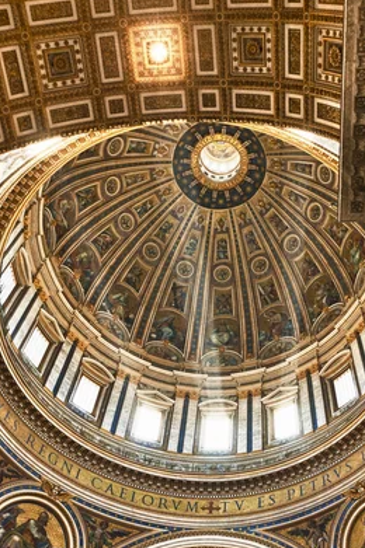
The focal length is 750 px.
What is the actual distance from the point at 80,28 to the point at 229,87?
3076 mm

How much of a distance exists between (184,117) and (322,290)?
14.3 meters

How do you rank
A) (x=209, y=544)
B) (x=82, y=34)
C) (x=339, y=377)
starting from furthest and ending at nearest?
(x=339, y=377) > (x=209, y=544) > (x=82, y=34)

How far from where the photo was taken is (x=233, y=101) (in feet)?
50.7

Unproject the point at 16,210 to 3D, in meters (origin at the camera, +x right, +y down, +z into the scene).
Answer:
(-4.44, -1.68, 20.38)

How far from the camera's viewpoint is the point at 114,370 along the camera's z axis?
26.6m

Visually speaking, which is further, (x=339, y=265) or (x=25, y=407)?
(x=339, y=265)

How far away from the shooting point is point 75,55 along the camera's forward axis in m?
14.9

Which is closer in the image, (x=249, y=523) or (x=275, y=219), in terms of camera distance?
(x=249, y=523)

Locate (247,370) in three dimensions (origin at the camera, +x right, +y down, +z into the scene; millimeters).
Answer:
(2437, 3616, 27878)

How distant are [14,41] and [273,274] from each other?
18023mm

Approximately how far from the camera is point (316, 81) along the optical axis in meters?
14.3

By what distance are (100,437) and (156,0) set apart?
13.3 m

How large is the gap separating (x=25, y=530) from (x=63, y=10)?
517 inches

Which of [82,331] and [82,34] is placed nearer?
[82,34]

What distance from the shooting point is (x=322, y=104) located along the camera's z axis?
14519mm

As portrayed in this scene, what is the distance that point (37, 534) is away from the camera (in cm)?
1995

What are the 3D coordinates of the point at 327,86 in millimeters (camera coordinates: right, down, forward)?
(2701, -3483, 14167)

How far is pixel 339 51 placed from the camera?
45.0 ft

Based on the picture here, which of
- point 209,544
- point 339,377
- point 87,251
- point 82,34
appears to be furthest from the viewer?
point 87,251

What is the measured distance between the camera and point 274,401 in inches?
1015

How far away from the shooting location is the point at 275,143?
2958 cm

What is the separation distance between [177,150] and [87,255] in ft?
19.4
